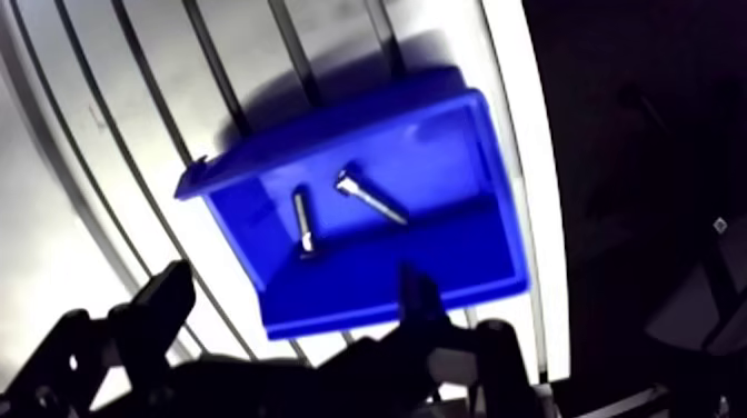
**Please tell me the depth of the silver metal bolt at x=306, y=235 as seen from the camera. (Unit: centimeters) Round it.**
27

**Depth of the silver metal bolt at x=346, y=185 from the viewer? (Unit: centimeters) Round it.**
24

